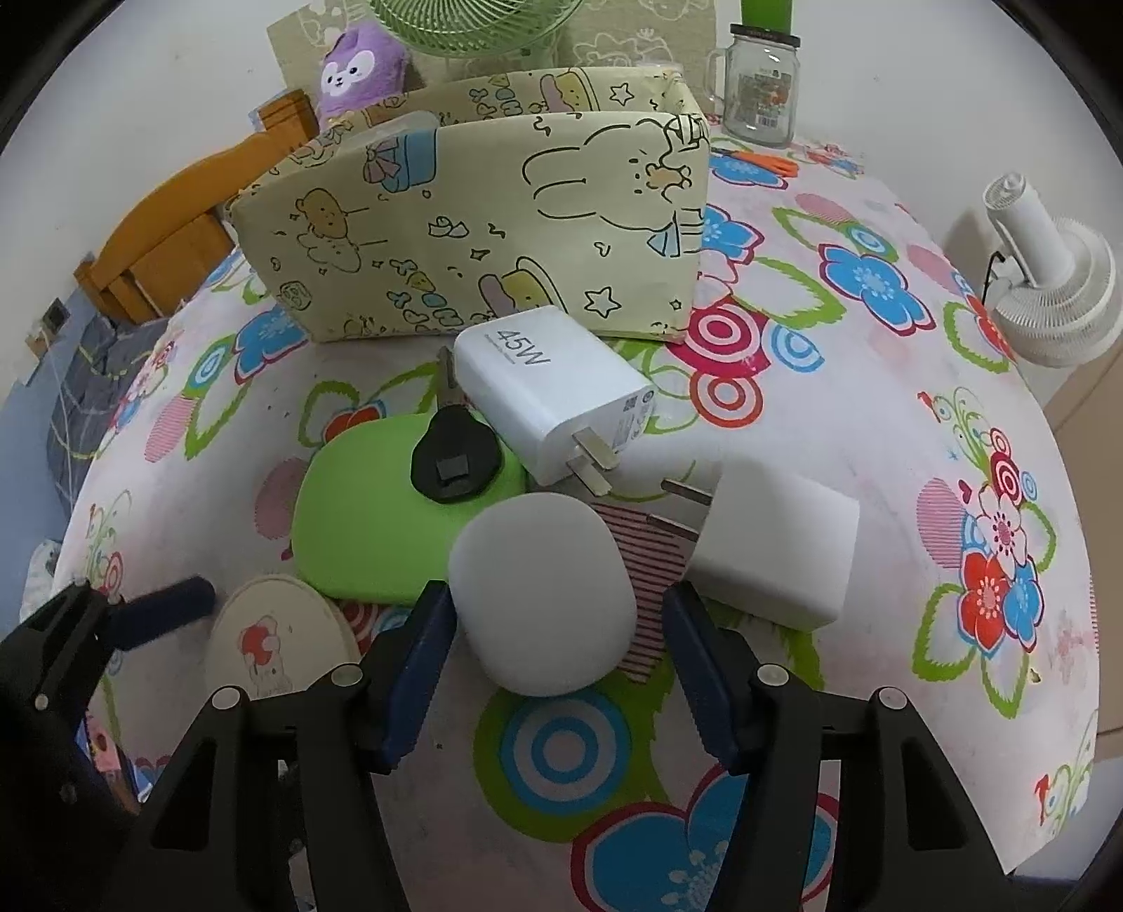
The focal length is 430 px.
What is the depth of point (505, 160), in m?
0.105
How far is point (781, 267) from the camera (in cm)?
19.4
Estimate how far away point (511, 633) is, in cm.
10.3
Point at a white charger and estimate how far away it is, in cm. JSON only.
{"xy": [563, 400], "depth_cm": 12.2}
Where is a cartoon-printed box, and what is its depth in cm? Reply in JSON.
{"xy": [559, 188], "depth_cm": 11.3}
